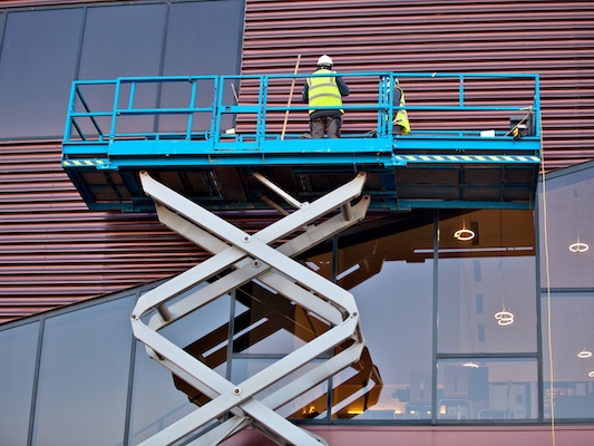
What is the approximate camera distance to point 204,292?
14.0 meters

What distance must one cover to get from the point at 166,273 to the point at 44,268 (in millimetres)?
2055

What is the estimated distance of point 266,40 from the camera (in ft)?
55.8

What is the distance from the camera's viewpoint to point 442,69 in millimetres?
16301

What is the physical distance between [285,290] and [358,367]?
1.78 meters

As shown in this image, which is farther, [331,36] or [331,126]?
[331,36]

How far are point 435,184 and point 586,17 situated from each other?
4.21m

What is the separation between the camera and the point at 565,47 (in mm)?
16229

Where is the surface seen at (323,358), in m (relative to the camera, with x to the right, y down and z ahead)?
(0.39, 1.95, 14.80)

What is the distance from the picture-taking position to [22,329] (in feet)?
52.4

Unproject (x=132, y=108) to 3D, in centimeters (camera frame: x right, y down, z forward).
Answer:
(-253, -175, 1573)

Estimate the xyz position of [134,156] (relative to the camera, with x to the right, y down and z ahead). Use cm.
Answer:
(-221, -90, 1394)

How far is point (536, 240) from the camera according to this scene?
49.4 ft

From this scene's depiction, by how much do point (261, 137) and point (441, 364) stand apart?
13.4 ft

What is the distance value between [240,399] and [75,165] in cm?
405

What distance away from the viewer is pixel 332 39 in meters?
16.9

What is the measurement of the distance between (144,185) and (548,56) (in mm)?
6819

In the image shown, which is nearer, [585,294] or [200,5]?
[585,294]

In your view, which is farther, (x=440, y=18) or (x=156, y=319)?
(x=440, y=18)

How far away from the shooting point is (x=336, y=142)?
13.6 metres

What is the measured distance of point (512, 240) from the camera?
595 inches
